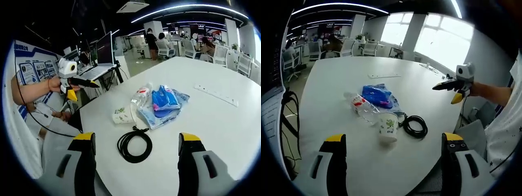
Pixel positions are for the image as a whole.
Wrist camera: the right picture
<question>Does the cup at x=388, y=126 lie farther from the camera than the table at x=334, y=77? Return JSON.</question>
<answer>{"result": false}</answer>
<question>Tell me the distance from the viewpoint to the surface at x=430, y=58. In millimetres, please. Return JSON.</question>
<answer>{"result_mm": 2373}</answer>
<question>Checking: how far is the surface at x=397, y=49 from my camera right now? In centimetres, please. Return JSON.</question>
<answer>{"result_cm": 285.4}</answer>
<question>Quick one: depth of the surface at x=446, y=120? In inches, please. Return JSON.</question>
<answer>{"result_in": 16.4}</answer>
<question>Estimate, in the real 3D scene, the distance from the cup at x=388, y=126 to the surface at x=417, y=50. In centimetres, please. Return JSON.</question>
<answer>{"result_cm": 311.5}</answer>
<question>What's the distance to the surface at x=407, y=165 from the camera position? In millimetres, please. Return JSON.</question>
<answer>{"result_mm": 195}</answer>
